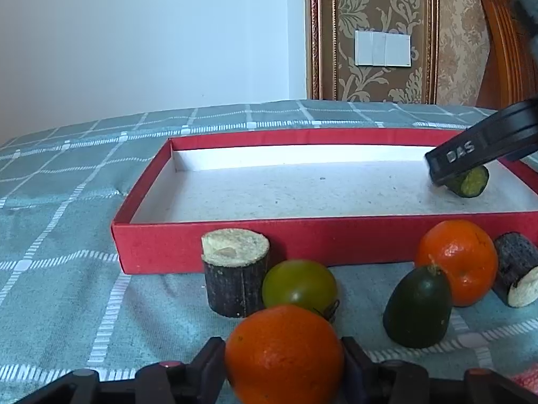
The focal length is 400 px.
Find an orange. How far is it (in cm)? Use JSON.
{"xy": [283, 356], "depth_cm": 11.9}
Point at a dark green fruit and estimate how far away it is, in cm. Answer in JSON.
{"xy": [416, 316], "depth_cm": 16.3}
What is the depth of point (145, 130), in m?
0.502
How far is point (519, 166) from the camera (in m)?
0.300
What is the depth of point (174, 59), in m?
0.789
